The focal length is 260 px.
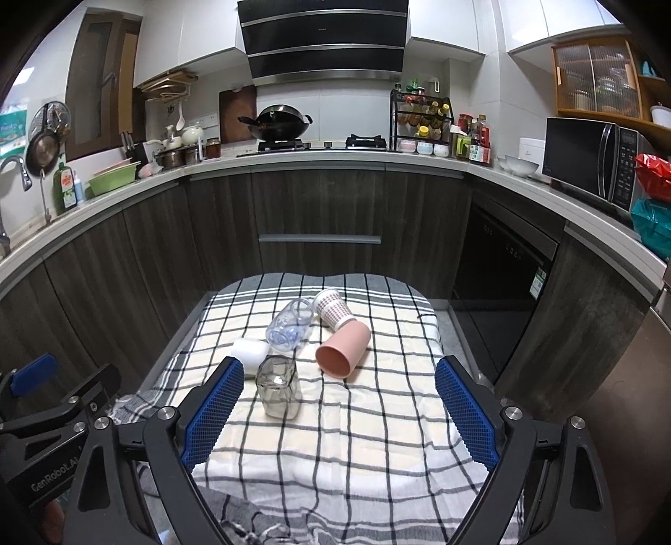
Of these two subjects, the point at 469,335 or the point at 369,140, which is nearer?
the point at 469,335

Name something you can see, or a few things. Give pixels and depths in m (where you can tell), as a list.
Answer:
- pink cup [342,348]: 0.431 m
- white cup [250,351]: 0.428 m
- patterned paper cup [333,309]: 0.549 m
- clear plastic cup [291,325]
- wok [278,122]: 1.047 m
- checked cloth [357,419]: 0.382 m

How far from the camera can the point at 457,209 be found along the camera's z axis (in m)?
1.06

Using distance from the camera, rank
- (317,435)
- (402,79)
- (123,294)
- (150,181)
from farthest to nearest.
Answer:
(402,79)
(150,181)
(123,294)
(317,435)

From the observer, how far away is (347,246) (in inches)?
47.73

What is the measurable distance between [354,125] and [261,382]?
1.55m

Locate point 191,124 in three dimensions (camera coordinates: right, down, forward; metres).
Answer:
(-1.025, -1.129, 1.305)

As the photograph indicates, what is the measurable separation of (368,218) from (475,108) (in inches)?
37.26

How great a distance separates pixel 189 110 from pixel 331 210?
1349mm

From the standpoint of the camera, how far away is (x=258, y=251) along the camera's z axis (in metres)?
1.25

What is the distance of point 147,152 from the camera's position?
1.15m

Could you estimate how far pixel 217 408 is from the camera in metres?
0.09

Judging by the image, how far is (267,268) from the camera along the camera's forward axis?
4.273 feet

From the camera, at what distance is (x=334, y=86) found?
1.23 metres

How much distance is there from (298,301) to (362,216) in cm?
69.3

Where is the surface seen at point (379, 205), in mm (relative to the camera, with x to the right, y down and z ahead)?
(177, -363, 1094)

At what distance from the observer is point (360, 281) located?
74.4 centimetres

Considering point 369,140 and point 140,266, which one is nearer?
point 140,266
